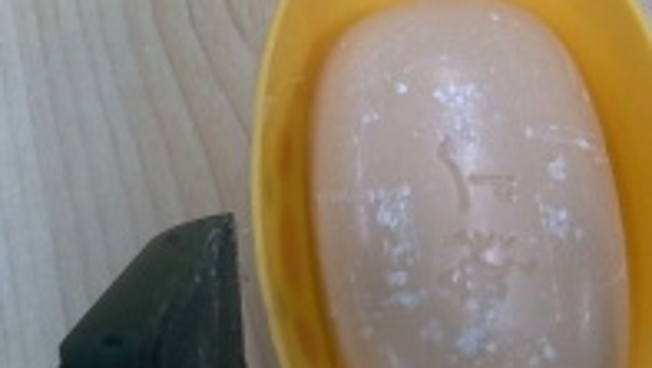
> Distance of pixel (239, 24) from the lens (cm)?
It's about 18.8 cm away.
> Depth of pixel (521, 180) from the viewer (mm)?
Somewhere near 107 mm.
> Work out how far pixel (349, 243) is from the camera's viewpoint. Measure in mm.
109 mm or so.
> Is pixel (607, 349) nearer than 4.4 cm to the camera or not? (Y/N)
N
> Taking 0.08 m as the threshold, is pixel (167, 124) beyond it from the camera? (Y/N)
Y
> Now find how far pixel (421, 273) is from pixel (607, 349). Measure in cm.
Estimated: 3.2 cm.
